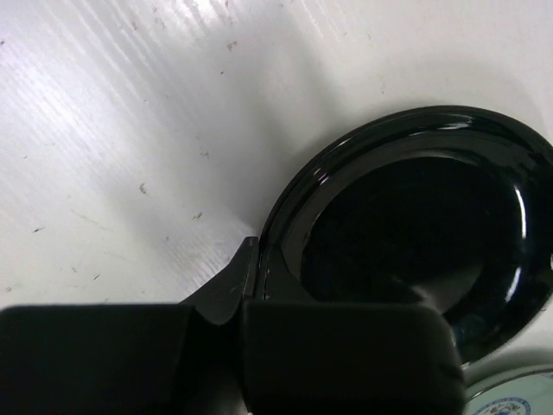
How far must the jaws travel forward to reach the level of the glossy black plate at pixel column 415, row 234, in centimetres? 2.0
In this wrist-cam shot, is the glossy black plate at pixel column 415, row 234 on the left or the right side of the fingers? right
